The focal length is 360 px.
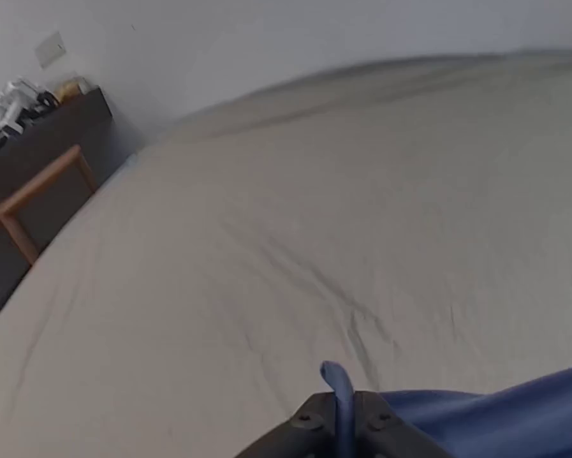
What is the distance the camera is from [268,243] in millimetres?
485

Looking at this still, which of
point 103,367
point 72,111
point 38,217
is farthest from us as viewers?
point 72,111

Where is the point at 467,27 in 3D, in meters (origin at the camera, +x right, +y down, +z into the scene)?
(0.533, -0.634, 0.908)

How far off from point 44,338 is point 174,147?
25.89 inches

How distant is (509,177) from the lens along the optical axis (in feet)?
1.417

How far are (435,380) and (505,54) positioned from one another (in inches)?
42.48

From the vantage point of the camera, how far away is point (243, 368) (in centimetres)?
33.4

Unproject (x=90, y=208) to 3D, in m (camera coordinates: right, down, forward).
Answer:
(-0.510, -0.055, 0.865)

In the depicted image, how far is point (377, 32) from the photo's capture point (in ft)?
3.257

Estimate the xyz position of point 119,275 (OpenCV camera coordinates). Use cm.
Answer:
(-26.9, 7.1, 54.8)

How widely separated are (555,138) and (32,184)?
4.214 feet

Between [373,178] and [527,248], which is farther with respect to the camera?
[373,178]

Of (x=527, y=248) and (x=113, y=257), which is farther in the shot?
(x=113, y=257)

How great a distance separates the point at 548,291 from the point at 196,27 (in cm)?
122.6

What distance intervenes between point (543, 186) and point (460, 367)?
296mm

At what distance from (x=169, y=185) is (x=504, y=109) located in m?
0.717

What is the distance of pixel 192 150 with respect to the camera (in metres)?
0.922

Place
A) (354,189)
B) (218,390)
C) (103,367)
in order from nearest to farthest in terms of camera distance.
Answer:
(218,390), (103,367), (354,189)

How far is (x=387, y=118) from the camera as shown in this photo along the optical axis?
705 mm

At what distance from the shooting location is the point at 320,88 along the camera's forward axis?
98.7 cm

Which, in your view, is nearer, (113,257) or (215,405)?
(215,405)

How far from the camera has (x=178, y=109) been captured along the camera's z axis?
128.9cm

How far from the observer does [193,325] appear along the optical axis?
1.330 ft
